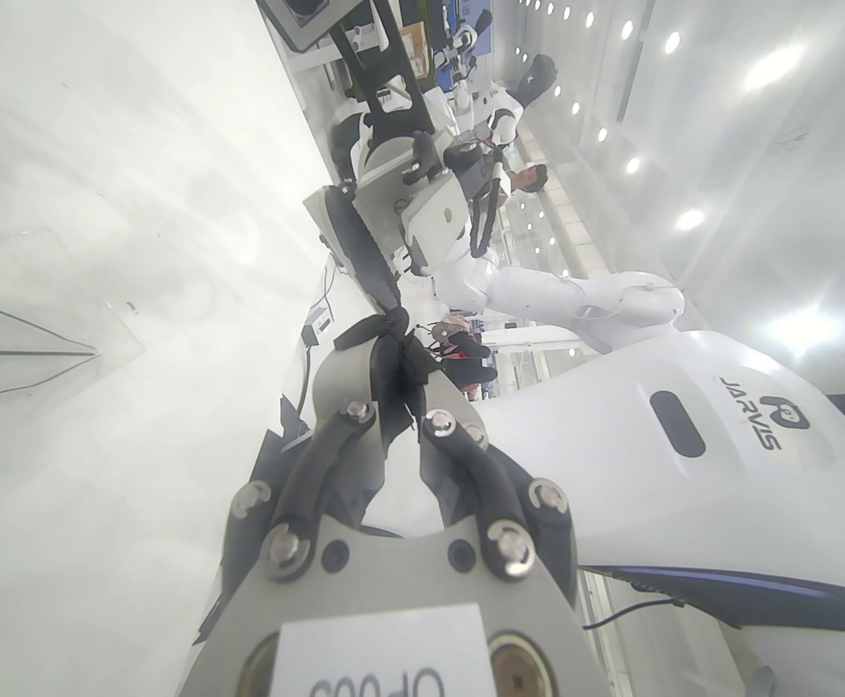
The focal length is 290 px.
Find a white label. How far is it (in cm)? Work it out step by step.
Pixel: (430, 652)
Edge pixels: (278, 650), (487, 650)
Apparent size = 487 − 278 = 209 px
Actual size ≈ 3.3 cm
Depth = focal length × actual size ÷ apparent size = 290 × 3.3 ÷ 209 = 4.6 cm
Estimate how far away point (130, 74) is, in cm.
27.4
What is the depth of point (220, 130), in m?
0.371
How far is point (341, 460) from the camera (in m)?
0.076
